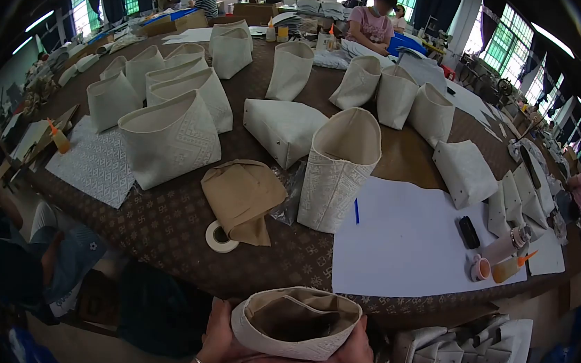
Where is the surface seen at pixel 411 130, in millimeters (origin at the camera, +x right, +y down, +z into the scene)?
(486, -207, 747)

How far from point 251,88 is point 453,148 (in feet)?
2.649

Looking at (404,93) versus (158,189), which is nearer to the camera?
(158,189)

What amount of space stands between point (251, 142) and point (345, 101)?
0.409 meters

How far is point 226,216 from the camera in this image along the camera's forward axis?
42.9cm

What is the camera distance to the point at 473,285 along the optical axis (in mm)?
396

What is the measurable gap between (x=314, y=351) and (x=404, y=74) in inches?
38.33

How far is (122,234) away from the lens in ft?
1.335

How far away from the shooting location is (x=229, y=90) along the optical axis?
31.46 inches

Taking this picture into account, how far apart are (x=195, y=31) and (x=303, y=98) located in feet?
4.599

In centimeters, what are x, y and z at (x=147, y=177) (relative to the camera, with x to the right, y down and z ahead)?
(-35.7, -1.2, 45.1)

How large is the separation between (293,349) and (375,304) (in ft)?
0.662

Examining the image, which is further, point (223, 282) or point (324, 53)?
point (324, 53)

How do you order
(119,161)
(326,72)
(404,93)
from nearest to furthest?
(119,161)
(404,93)
(326,72)

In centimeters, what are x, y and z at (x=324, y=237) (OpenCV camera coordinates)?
(7.7, 12.8, 47.5)

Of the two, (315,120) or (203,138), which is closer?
(203,138)

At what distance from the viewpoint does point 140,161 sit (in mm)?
425

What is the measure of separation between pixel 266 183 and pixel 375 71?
2.249 feet

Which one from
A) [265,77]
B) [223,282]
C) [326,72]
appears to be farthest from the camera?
[326,72]

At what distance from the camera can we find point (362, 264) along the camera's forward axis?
1.430 feet

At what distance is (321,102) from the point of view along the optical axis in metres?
0.777

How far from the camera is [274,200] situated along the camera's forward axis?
1.440 feet

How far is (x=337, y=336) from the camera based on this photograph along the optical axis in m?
0.289
